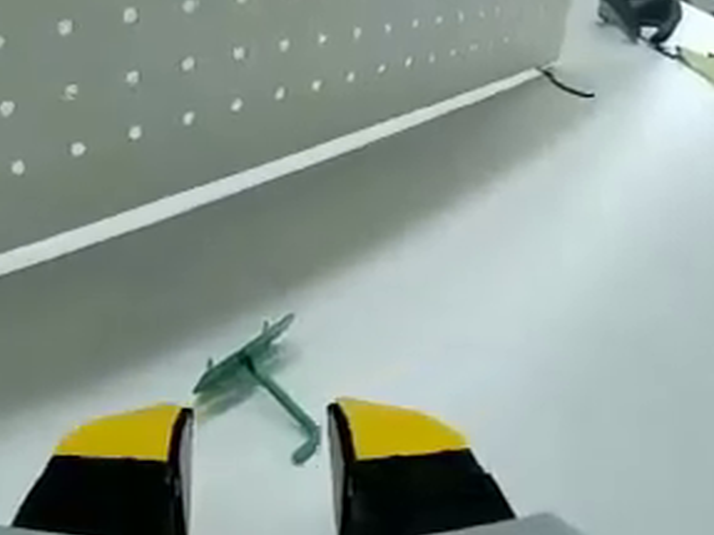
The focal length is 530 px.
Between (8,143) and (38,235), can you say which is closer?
(8,143)

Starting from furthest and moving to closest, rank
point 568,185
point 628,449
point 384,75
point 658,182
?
point 658,182
point 568,185
point 384,75
point 628,449

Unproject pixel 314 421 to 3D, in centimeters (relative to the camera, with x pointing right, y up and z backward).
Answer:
(-1.3, -5.4, -17.9)

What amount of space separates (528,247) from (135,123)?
0.666 feet

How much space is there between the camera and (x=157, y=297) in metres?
0.202

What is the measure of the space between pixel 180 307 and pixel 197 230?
4.9cm

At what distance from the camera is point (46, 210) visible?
18.8cm

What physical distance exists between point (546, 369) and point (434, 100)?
0.707ft

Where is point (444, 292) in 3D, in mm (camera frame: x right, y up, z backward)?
(39, -12, -237)

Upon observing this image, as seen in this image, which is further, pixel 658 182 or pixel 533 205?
pixel 658 182

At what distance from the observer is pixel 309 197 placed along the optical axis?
269 millimetres

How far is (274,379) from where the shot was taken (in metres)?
0.187

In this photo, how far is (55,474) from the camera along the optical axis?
7.5 centimetres

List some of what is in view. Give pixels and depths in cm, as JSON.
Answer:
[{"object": "green hook assembly", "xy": [257, 381], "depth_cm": 17.9}, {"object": "white table", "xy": [613, 299], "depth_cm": 25.1}]

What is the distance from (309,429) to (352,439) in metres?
0.086

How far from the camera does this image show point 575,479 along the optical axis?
175mm

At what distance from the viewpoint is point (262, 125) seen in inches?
9.83

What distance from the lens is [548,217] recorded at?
295mm
